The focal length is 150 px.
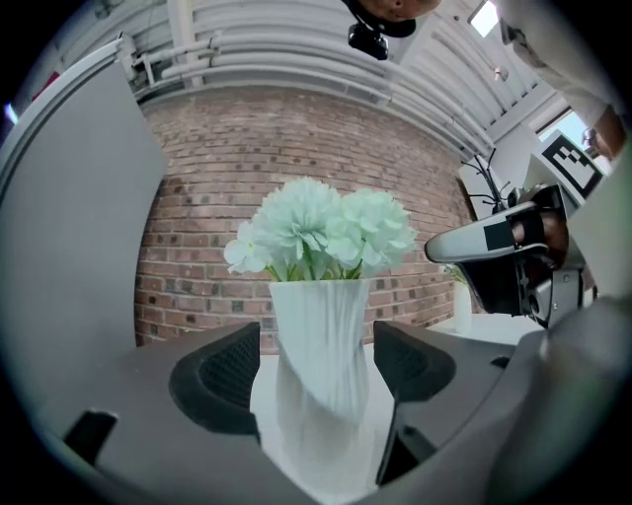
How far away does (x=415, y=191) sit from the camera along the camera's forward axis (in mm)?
791

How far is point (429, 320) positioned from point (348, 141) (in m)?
1.08

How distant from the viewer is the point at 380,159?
0.79 m

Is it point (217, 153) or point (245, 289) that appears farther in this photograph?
point (217, 153)

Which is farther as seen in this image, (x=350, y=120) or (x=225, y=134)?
(x=350, y=120)

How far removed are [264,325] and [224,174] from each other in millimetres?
640

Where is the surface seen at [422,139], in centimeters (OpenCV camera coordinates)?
(102.4, -109.3, 107.7)

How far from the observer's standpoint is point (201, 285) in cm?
43.6

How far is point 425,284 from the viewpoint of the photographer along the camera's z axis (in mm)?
636

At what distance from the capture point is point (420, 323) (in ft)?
1.90

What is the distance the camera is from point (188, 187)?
0.50 m

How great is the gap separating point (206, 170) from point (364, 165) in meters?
0.80

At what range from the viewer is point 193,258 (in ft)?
1.47

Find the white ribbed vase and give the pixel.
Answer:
(322, 334)

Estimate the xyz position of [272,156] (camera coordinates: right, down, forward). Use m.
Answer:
(-0.215, -0.449, 0.622)

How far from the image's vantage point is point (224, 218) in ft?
1.67

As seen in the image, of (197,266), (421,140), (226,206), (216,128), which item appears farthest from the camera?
(421,140)

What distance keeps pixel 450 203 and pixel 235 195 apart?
1.40 metres
